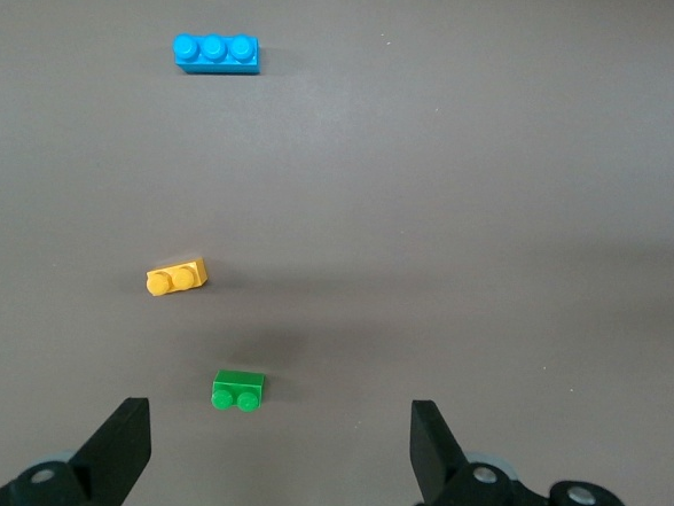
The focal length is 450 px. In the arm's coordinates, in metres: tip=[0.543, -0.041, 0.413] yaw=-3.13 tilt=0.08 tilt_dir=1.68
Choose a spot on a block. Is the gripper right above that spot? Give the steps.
Block: at (213, 53)
Where the gripper would land: (300, 236)
Offset right in the picture ≈ -0.093 m
Offset up in the picture ≈ 0.219 m
Picture right, in the arm's axes = (cos(yaw), sin(yaw)) = (cos(-3.13), sin(-3.13)) = (-1.000, -0.012)
Picture up, in the arm's axes = (-sin(yaw), cos(yaw)) = (0.012, -1.000)
Move = offset right · picture right + offset up · picture up = -0.093 · (-1.000, -0.012) + 0.219 · (0.012, -1.000) = (0.096, -0.218) m
Target = tip + move = (0.543, -0.041) + (0.096, -0.218) = (0.639, -0.259) m
Length of the move = √(0.096² + (-0.218)²) = 0.238 m
Lined up (within 0.02 m)? 0.238 ≥ 0.02, so no
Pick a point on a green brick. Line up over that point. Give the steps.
Green brick: at (240, 389)
Where the gripper would land: (300, 236)
Offset right in the picture ≈ -0.080 m
Offset up in the picture ≈ -0.188 m
Picture right, in the arm's axes = (cos(yaw), sin(yaw)) = (cos(-3.13), sin(-3.13)) = (-1.000, -0.012)
Picture up, in the arm's axes = (-sin(yaw), cos(yaw)) = (0.012, -1.000)
Move = offset right · picture right + offset up · picture up = -0.080 · (-1.000, -0.012) + (-0.188) · (0.012, -1.000) = (0.078, 0.189) m
Target = tip + move = (0.543, -0.041) + (0.078, 0.189) = (0.621, 0.148) m
Length of the move = √(0.078² + 0.189²) = 0.204 m
Lined up already (within 0.02 m)? 0.204 ≥ 0.02, so no
